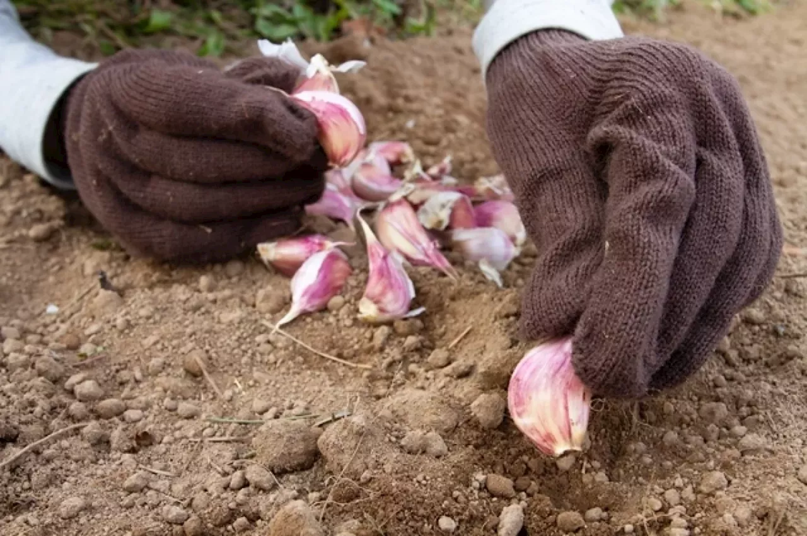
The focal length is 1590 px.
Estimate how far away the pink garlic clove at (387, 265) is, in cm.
51.2
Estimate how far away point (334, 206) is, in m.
0.568
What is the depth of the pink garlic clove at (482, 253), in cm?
54.0
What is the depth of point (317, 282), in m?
0.524
